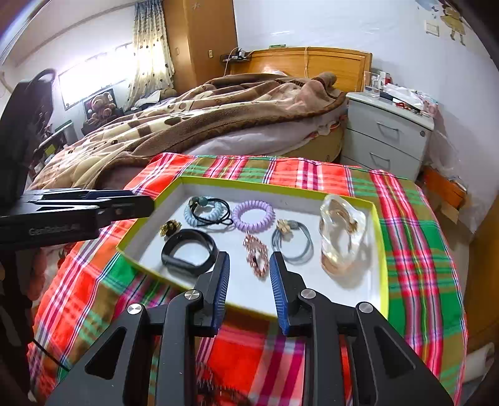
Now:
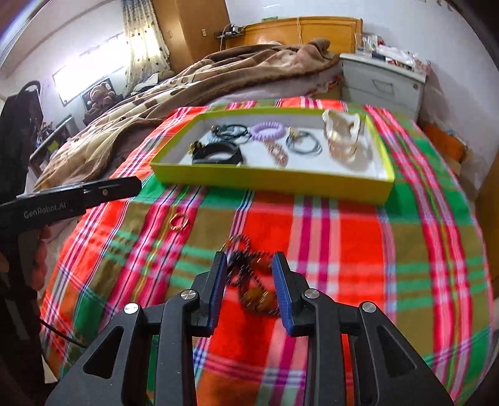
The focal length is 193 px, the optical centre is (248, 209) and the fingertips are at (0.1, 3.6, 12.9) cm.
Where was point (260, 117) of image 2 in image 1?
[247, 192]
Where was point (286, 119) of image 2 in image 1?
[277, 199]
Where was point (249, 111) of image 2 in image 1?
[236, 184]
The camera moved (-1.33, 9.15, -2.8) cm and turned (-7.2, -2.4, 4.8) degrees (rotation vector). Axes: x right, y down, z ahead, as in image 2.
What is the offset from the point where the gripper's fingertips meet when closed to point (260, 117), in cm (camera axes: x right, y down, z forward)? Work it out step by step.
Match in image 1: (247, 192)
Lens distortion: too large to triangulate
Depth by eye ≈ 27.8 cm
Right of the camera ≈ 1.9 cm
Down from the camera ≈ -14.5 cm
Offset = (right, down, depth) - fingertips = (1.9, -14.5, 27.8) - (0.1, 3.6, 12.9) = (1.8, -18.1, 14.9) cm
Would closing now pinch that exact spot? no
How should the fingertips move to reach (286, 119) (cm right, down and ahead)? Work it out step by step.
Match in image 1: (277, 199)
Lens distortion: too large to triangulate
Depth by eye ≈ 26.8 cm
Right of the camera ≈ 5.9 cm
Down from the camera ≈ -13.8 cm
Offset = (right, down, depth) - fingertips = (5.9, -13.8, 26.8) - (0.1, 3.6, 12.9) = (5.8, -17.4, 13.9) cm
Would closing now pinch that exact spot? no
